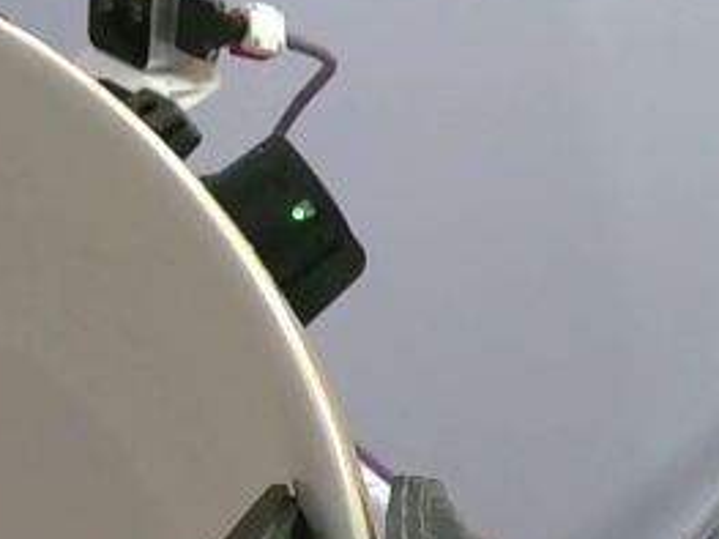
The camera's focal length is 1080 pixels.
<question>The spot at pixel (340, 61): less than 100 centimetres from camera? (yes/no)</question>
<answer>yes</answer>
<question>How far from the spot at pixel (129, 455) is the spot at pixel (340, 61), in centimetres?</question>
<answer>Estimated: 66.5 centimetres.</answer>
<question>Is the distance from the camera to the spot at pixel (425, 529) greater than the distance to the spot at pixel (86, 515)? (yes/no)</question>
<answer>no</answer>
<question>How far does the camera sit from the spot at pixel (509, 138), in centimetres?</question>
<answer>82.8 centimetres.</answer>
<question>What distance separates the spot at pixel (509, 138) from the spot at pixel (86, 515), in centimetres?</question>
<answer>They're about 69.4 centimetres apart.</answer>
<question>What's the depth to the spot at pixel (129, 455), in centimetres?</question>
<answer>Maybe 16.4 centimetres.</answer>
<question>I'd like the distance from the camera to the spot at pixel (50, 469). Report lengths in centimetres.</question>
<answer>The spot at pixel (50, 469) sits about 16.8 centimetres away.</answer>
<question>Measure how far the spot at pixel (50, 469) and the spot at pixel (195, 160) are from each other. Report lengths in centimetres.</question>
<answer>The distance is about 64.0 centimetres.</answer>
